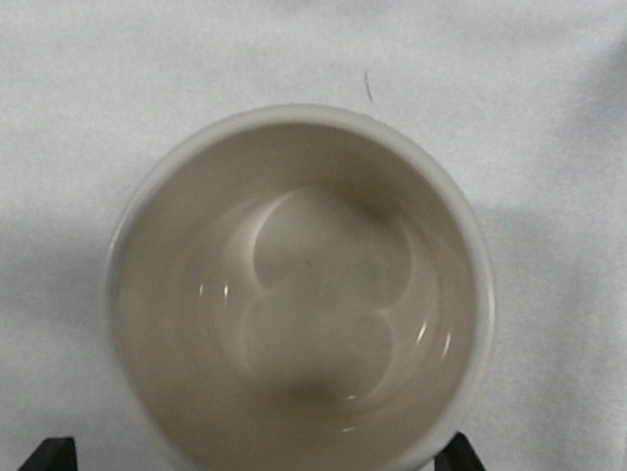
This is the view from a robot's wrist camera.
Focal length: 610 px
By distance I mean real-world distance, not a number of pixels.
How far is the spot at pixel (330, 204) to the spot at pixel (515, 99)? The distance is about 0.081 m.
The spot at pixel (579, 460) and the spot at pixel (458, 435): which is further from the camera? The spot at pixel (579, 460) is the more distant one.
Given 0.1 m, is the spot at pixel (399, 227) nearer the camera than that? No
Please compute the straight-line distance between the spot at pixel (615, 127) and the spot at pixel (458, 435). Somewhere around 0.139 m.
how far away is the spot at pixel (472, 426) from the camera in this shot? The camera is 0.220 m from the spot at pixel (472, 426).
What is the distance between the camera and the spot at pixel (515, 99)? Around 0.229 m.
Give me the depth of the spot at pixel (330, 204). Depth: 0.222 m.
